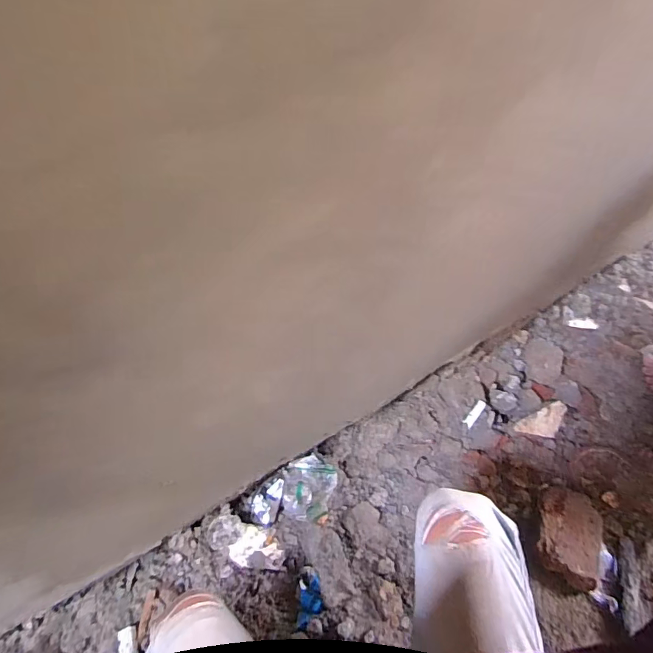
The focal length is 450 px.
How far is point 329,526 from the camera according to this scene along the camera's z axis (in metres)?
0.885

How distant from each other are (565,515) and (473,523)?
0.418m

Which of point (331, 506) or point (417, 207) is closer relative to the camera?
point (417, 207)

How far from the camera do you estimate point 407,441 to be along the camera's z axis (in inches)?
37.30

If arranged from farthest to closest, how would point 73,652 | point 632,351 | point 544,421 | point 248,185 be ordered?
point 632,351 → point 544,421 → point 73,652 → point 248,185

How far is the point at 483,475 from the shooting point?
0.947m

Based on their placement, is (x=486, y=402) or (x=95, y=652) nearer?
(x=95, y=652)

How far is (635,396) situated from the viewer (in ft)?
3.459

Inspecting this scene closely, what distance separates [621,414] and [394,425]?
526 mm

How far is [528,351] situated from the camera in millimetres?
1123

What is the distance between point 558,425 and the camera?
1.008m

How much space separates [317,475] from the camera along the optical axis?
35.73 inches

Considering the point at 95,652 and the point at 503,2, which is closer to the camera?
the point at 503,2

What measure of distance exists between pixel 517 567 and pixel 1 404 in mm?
600

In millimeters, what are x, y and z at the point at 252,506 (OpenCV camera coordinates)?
(-147, 356, 896)

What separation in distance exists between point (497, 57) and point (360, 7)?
14.9cm

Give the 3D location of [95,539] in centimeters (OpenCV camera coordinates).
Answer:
(-31.1, 28.7, 61.0)

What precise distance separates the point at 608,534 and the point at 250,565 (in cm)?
70.9

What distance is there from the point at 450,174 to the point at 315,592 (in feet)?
2.487

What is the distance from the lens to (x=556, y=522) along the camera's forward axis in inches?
34.10

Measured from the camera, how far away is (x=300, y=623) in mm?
820

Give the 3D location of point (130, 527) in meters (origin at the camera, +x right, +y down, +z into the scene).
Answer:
(-0.283, 0.290, 0.655)

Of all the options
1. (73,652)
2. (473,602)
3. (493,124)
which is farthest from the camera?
(73,652)
